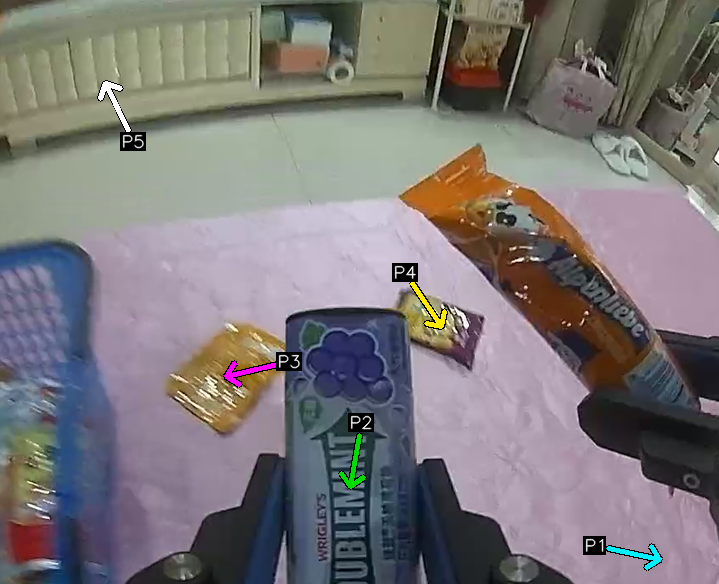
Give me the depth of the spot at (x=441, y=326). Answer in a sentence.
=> Looking through the camera, the spot at (x=441, y=326) is about 39.7 cm away.
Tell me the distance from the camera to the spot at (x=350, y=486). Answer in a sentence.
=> The z-distance from the camera to the spot at (x=350, y=486) is 10.4 cm.
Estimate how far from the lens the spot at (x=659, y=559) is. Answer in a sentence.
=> The spot at (x=659, y=559) has a depth from the camera of 27.7 cm.
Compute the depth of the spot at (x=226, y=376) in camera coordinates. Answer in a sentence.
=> In this image, the depth of the spot at (x=226, y=376) is roughly 34.8 cm.
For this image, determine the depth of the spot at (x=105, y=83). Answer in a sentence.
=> The z-distance from the camera to the spot at (x=105, y=83) is 126.4 cm.
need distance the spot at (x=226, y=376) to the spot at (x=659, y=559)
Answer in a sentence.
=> The spot at (x=659, y=559) lies at a distance from the spot at (x=226, y=376) of about 33.2 cm.
